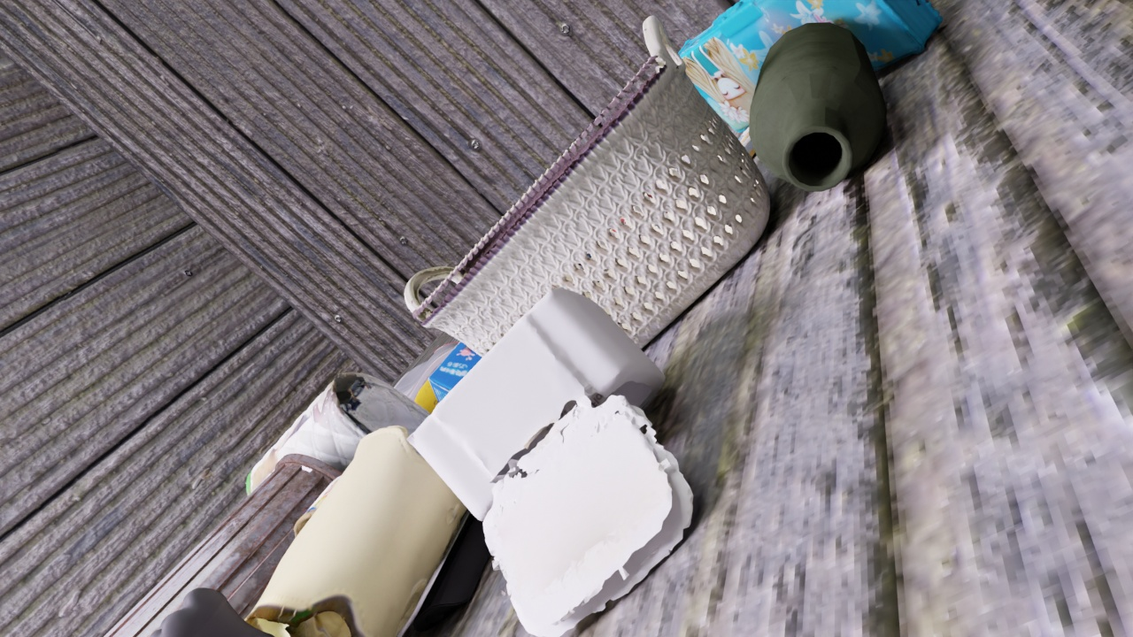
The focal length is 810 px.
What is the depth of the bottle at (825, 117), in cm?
46.2
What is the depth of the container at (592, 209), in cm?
55.9
